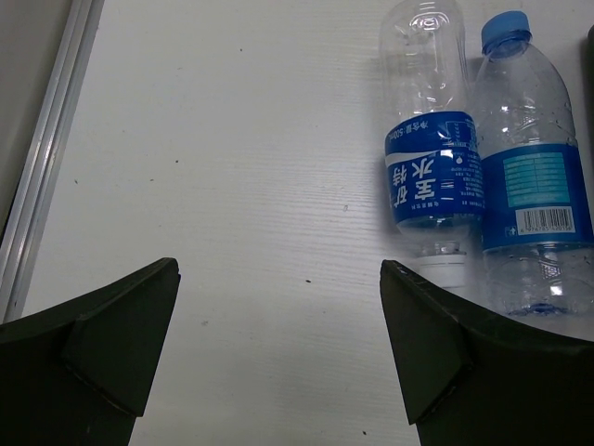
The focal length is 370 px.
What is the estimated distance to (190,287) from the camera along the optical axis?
290 millimetres

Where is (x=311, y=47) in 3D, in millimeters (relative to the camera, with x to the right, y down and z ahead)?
(19, -160, 326)

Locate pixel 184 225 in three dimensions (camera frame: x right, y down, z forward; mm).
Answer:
(-88, -1, 302)

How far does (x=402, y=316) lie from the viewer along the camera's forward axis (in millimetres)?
120

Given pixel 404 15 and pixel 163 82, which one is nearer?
pixel 404 15

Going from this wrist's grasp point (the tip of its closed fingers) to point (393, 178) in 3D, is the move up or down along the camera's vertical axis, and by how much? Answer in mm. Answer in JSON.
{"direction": "up", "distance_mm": 50}

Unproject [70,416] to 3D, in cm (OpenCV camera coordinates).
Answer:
(-4.8, 4.2, 7.9)

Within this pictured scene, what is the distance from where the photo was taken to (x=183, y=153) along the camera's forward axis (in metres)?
0.316

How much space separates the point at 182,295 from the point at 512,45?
12.34 inches

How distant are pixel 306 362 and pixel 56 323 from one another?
21.4 centimetres

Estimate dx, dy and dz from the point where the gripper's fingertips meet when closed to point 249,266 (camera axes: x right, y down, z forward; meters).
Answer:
(-0.027, 0.015, 0.140)

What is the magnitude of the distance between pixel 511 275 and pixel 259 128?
21.9 centimetres

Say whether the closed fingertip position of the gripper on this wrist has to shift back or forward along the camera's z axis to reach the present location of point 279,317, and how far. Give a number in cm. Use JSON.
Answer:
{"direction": "forward", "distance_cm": 12.9}

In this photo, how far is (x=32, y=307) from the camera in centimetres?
30.2

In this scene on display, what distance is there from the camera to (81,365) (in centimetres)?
8.2

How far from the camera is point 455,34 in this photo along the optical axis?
0.263 m

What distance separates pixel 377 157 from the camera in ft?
0.976

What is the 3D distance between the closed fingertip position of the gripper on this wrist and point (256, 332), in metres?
0.144

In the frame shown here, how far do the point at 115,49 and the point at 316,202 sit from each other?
0.249 m

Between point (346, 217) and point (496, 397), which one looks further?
point (346, 217)

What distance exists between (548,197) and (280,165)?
0.188 m

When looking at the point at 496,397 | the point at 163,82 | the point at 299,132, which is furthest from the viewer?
the point at 163,82

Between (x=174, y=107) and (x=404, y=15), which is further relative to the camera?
(x=174, y=107)

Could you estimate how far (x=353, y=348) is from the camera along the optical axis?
268mm

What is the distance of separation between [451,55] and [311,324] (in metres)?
0.221

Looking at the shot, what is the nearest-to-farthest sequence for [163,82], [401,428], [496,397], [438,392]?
[496,397]
[438,392]
[401,428]
[163,82]

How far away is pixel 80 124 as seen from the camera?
335 millimetres
